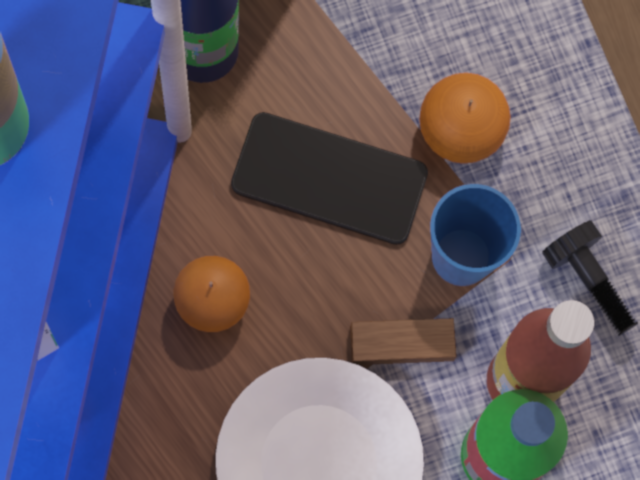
<question>What is the depth value of the block at column 403, row 341?
[a] 2.2 m [b] 3.3 m [c] 1.0 m [d] 1.5 m</question>
<answer>d</answer>
<question>What is the depth value of the cup at column 473, row 233?
[a] 4.0 m [b] 2.5 m [c] 1.5 m</question>
<answer>c</answer>
<question>Which one's further back, the bottle at column 515, row 438 or point column 203, row 155?
[a] point column 203, row 155 [b] the bottle at column 515, row 438</question>
<answer>a</answer>
<question>Distance of point column 176, row 106 relative to point column 394, row 429?
[a] 0.3 m [b] 0.4 m</question>
<answer>a</answer>
<question>I want to know how far point column 176, row 106 is from the camera.
[a] 1.4 m [b] 0.7 m [c] 3.2 m [d] 7.0 m</question>
<answer>a</answer>
<question>What's the distance from my viewpoint to point column 203, row 302?
[a] 3.0 m [b] 2.1 m [c] 1.5 m</question>
<answer>c</answer>
<question>If I'm looking through this camera, how far away is point column 394, row 429?
[a] 0.4 m [b] 1.5 m [c] 0.8 m [d] 2.9 m</question>
<answer>b</answer>
